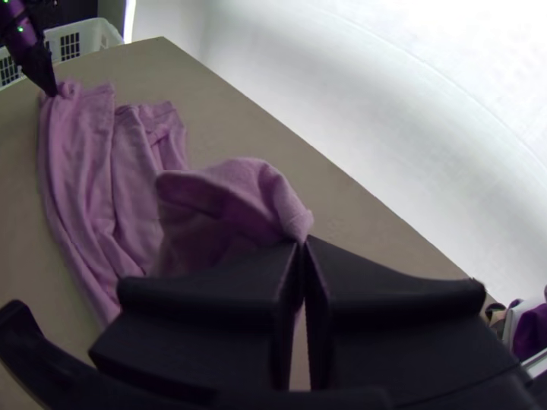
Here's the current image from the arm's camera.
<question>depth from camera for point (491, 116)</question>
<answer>about 25.9 centimeters</answer>
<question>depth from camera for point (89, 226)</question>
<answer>about 20.9 centimeters</answer>
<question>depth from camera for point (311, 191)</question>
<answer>about 34.6 centimeters</answer>
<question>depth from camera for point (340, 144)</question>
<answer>about 45.7 centimeters</answer>
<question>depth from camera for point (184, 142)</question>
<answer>about 33.7 centimeters</answer>
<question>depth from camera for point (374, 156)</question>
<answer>about 42.5 centimeters</answer>
